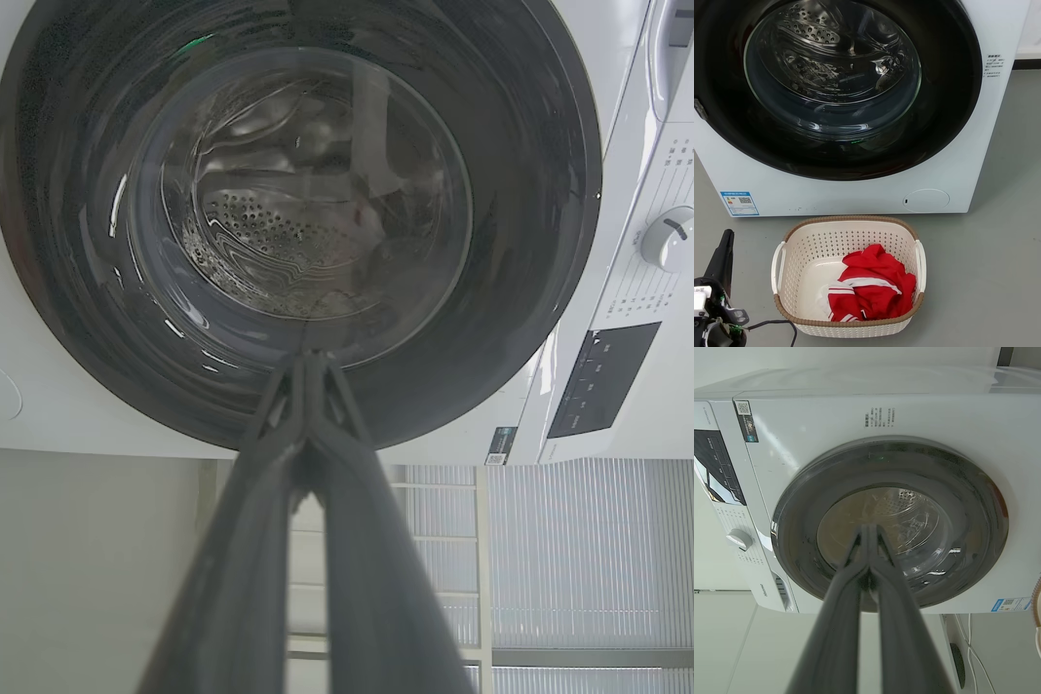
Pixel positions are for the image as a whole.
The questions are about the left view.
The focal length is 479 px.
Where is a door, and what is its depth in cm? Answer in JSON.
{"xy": [66, 243], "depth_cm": 41.8}
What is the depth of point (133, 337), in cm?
47.5
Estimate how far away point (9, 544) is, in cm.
75.7
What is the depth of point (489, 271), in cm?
42.6
